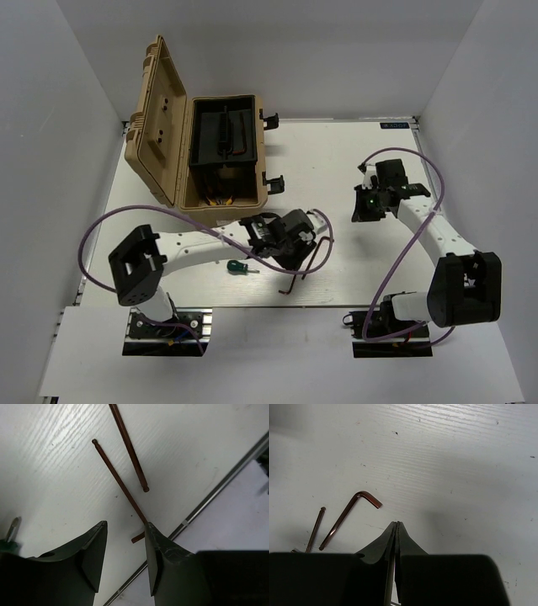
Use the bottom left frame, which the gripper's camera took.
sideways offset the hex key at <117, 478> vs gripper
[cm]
1.3 cm to the left, approximately.

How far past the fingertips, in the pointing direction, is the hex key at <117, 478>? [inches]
The hex key at <117, 478>: 3.0 in.

